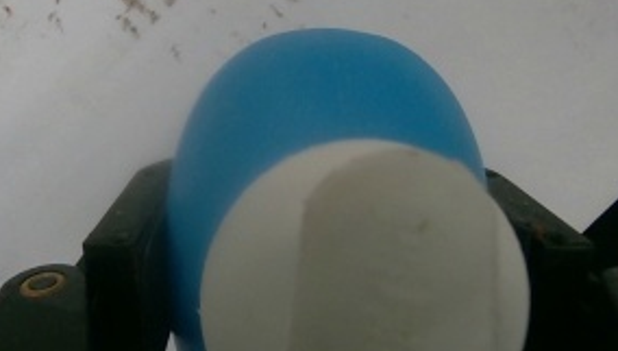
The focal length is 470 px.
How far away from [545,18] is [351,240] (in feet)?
0.749

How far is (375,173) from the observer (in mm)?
61

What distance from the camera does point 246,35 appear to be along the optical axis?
229 mm

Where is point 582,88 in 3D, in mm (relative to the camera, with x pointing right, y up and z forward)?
(135, 43, 245)

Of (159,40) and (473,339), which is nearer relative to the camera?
(473,339)

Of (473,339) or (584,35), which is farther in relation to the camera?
(584,35)

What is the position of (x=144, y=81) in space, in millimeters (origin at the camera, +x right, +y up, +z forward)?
(-82, 46, 227)

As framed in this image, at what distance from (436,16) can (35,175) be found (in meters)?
0.214

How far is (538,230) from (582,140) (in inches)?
7.57

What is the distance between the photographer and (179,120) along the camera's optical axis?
23.0 centimetres

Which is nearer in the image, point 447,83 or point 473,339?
point 473,339

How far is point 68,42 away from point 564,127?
0.250 m

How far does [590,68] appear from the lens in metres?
0.244

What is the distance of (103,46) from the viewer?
0.224 m

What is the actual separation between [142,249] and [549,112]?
22.8 centimetres

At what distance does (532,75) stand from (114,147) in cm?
21.1

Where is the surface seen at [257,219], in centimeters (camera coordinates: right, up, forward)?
(-0.7, -0.6, 6.1)

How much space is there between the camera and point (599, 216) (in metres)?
0.252

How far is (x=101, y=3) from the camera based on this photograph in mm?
223

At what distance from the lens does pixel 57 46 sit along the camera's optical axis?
0.729ft

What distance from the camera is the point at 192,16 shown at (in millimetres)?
227
